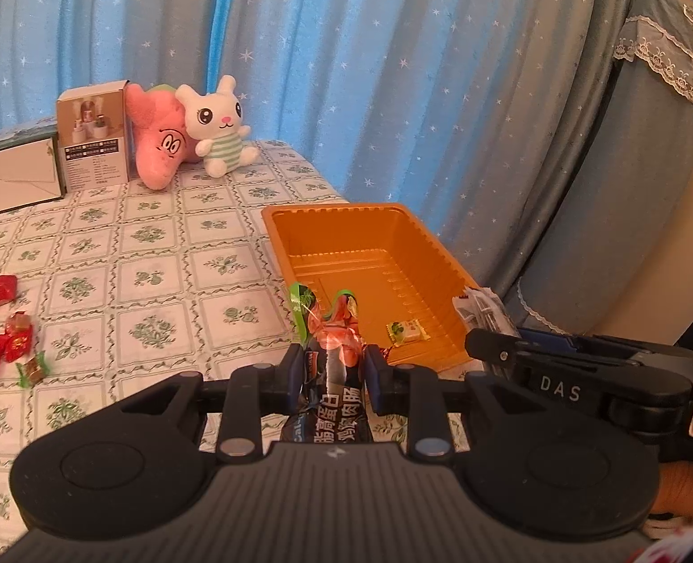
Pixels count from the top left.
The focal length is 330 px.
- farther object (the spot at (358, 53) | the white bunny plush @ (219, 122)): the spot at (358, 53)
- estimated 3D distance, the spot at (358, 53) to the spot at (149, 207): 64 cm
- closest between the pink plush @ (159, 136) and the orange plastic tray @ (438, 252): the orange plastic tray
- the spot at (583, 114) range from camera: 84 cm
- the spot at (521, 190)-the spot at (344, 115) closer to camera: the spot at (344, 115)
